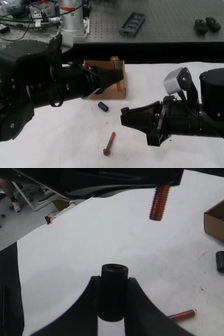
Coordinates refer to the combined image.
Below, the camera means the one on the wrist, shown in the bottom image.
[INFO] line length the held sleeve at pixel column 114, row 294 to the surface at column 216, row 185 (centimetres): 48.0
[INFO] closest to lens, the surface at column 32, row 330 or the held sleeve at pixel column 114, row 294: held sleeve at pixel column 114, row 294
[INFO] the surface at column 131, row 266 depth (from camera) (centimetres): 36.7
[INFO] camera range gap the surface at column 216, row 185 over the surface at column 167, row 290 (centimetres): 15.3
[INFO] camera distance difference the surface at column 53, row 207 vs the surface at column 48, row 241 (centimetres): 237.4
